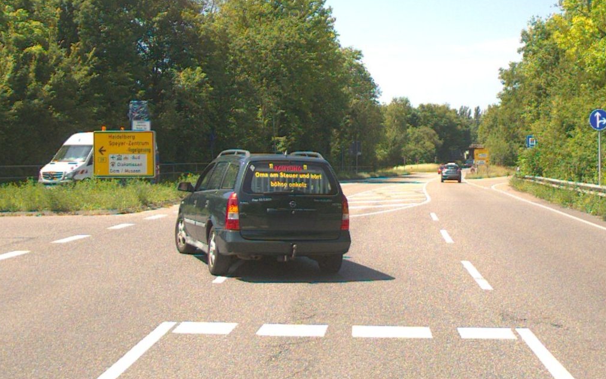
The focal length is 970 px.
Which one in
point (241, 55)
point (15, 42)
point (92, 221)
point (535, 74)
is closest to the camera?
point (92, 221)

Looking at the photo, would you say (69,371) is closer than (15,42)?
Yes

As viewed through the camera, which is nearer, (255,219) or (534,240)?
(255,219)

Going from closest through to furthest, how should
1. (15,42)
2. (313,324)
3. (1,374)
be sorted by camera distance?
(1,374) → (313,324) → (15,42)

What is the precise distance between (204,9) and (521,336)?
62.4 meters

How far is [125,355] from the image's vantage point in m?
7.39

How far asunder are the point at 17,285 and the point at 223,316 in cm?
310

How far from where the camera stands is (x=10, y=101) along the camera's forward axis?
47.3 meters

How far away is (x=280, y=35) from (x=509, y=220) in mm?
48803

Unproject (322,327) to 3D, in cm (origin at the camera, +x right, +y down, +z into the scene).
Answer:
(17, 115, 850)

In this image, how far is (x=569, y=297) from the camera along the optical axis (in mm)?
10449

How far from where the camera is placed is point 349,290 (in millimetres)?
10812

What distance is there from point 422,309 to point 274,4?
6756 cm

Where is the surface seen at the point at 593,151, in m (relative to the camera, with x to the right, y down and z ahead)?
(10.61, -1.30, 34.64)

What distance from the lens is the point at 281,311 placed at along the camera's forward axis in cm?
940

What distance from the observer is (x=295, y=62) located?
251 feet

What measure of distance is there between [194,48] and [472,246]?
48504 millimetres

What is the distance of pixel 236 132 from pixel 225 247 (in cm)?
5656

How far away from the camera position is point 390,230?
19.2 m

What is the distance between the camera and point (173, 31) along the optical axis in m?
63.6

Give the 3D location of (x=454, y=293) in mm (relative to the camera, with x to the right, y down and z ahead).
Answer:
(1666, 1090, 10557)

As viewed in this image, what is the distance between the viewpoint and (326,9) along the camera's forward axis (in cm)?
7744

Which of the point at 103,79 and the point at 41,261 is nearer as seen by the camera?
the point at 41,261
